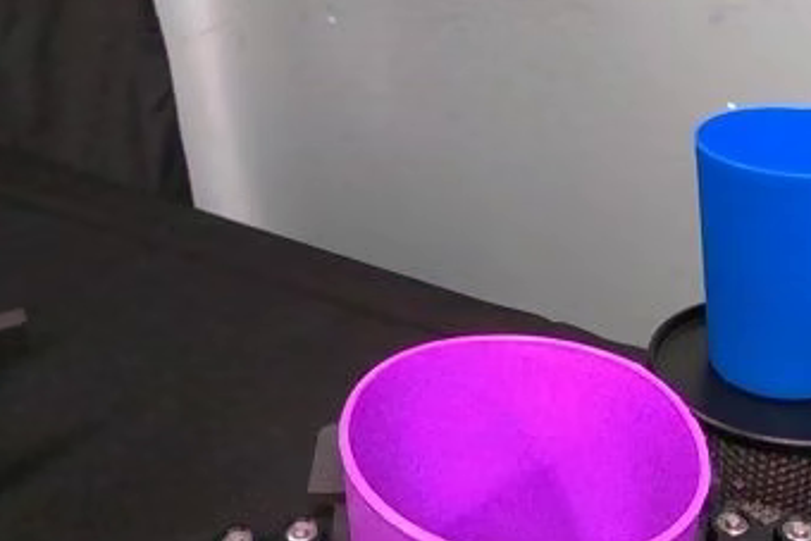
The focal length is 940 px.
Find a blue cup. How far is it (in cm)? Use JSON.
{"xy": [800, 184], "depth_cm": 26.1}
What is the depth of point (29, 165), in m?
0.781
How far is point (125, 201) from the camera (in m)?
0.703
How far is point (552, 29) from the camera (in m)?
0.798
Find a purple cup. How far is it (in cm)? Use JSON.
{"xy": [475, 418], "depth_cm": 16.0}
